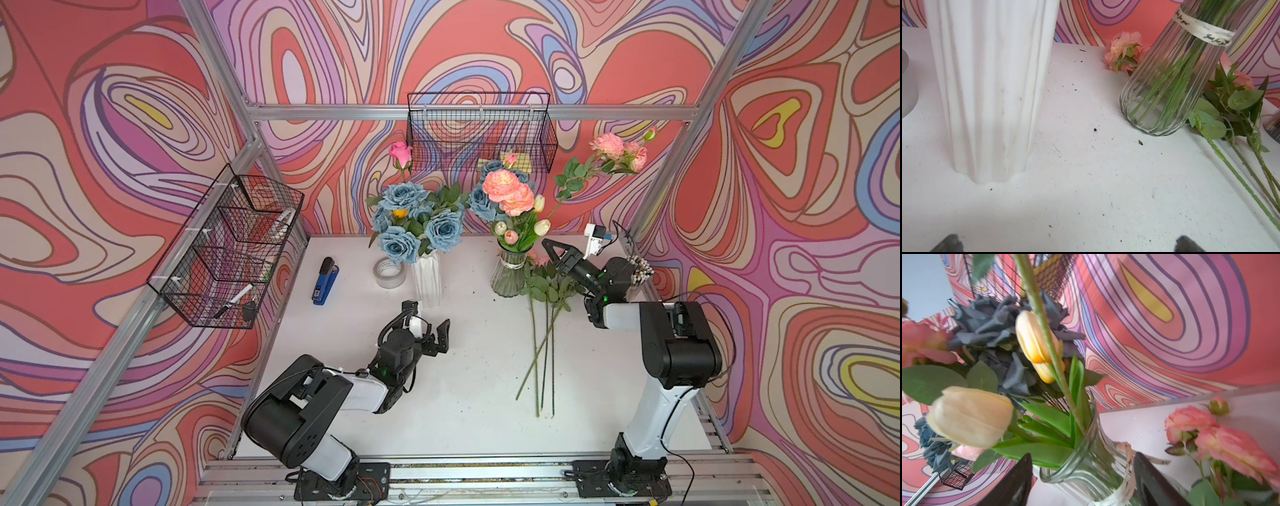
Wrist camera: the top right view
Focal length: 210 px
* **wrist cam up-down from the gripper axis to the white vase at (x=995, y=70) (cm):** up 5.8
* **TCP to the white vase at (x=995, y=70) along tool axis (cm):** 6.7
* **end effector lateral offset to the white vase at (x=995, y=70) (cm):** left 4.2
